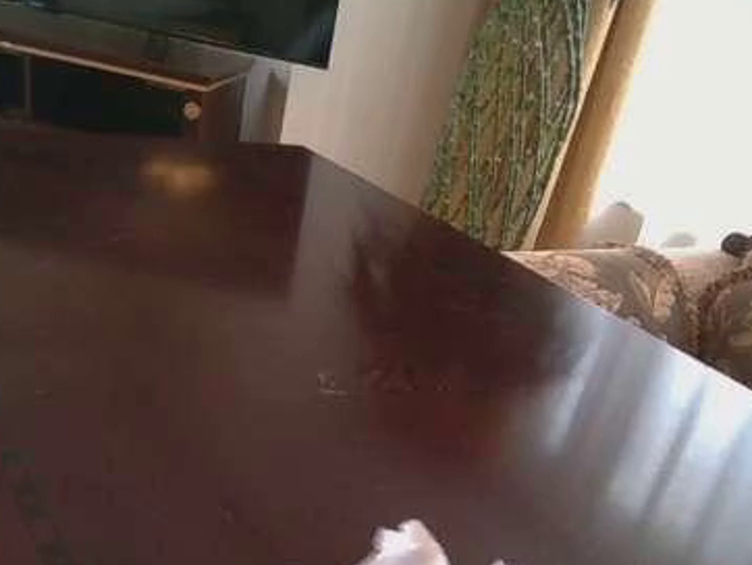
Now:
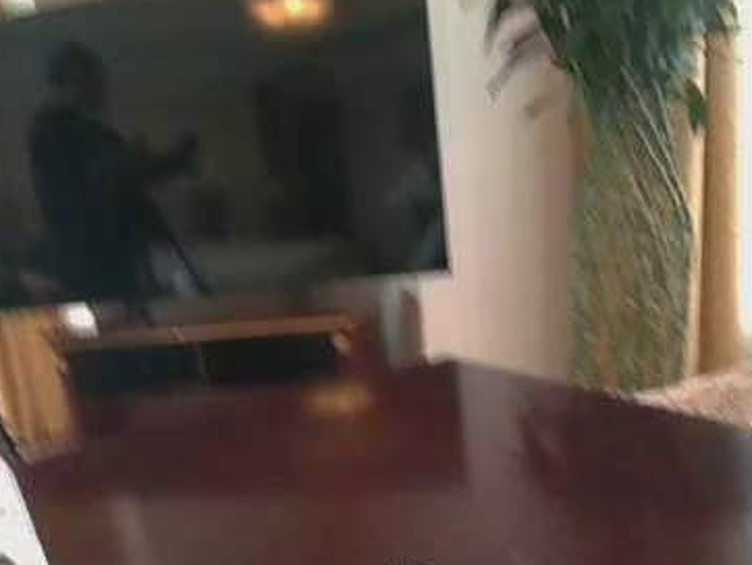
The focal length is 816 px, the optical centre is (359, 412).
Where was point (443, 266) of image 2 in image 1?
[321, 63]
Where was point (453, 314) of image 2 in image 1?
[318, 116]
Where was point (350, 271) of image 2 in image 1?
[220, 33]
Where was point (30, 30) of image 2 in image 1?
out of view
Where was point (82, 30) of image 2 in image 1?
out of view
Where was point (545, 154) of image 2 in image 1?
out of view
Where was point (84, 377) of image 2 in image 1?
out of view
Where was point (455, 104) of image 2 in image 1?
out of view
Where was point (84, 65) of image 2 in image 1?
out of view
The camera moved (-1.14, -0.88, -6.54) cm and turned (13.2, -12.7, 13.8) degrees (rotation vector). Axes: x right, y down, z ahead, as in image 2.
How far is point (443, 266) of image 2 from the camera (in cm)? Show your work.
Match in image 1: (321, 63)
Lens distortion: small
With the camera's turn undone = (321, 63) rotated by (-13.2, 12.7, -13.8) degrees = (443, 263)
Parallax in y = 263 − 266 = -3 px, too small to triangulate
Depth ≈ 242.0 cm
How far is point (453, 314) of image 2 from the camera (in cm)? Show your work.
Match in image 1: (318, 116)
Lens distortion: small
With the camera's turn undone = (318, 116) rotated by (-13.2, 12.7, -13.8) degrees = (452, 310)
Parallax in y = 310 − 314 = -4 px, too small to triangulate
Depth ≈ 279.7 cm
